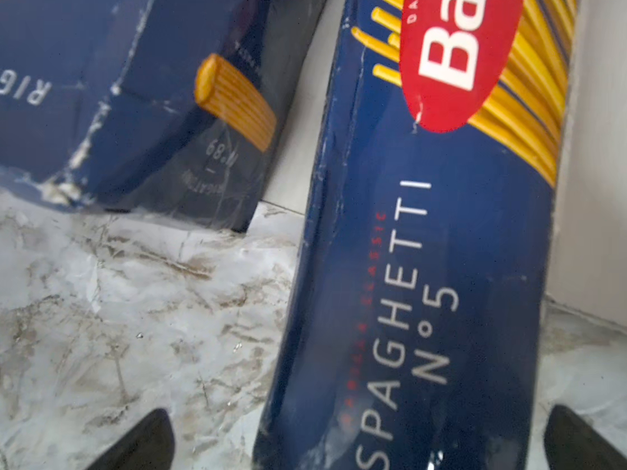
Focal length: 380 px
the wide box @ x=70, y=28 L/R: left
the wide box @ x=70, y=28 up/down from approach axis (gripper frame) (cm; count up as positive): 8
